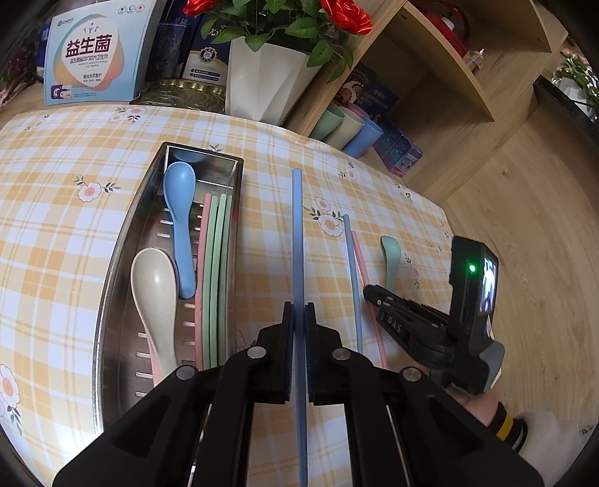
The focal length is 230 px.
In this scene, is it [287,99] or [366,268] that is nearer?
[366,268]

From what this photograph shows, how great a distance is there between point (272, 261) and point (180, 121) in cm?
27.1

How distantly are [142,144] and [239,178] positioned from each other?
0.164 meters

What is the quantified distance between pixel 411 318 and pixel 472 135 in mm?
586

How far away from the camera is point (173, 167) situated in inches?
8.30

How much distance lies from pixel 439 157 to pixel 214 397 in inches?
28.22

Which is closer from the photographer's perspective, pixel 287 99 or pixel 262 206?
pixel 262 206

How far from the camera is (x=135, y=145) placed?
0.225 meters

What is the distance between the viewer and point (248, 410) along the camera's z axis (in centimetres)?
5.2

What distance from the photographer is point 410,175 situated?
2.076 feet

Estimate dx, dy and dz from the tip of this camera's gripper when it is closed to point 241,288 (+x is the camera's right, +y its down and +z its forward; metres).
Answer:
(-0.051, 0.001, 0.073)

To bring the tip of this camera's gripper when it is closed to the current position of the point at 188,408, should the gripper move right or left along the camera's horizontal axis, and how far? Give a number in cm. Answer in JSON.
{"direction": "left", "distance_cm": 3.2}

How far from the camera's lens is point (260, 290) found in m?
0.211

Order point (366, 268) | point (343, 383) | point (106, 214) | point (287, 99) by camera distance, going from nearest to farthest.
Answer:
point (343, 383), point (106, 214), point (366, 268), point (287, 99)

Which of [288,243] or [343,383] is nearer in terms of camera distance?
[343,383]

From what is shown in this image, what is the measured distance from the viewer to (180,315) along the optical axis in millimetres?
163

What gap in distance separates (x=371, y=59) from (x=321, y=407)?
839mm

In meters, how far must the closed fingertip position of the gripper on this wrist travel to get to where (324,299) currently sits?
0.114

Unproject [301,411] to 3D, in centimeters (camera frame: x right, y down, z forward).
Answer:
(0.2, 9.2, 10.8)

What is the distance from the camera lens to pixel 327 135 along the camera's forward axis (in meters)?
0.470

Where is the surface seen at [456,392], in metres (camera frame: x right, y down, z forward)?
(0.117, 0.105, 0.115)

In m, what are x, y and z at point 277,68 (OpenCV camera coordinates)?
(-0.031, -0.273, 0.270)

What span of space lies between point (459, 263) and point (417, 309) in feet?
0.331

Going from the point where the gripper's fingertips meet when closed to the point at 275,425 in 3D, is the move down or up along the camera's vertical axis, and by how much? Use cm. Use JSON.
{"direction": "down", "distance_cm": 10.8}

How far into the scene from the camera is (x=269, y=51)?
240 mm

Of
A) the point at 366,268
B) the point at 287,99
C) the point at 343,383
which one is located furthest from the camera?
the point at 287,99

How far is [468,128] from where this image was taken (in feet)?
1.436
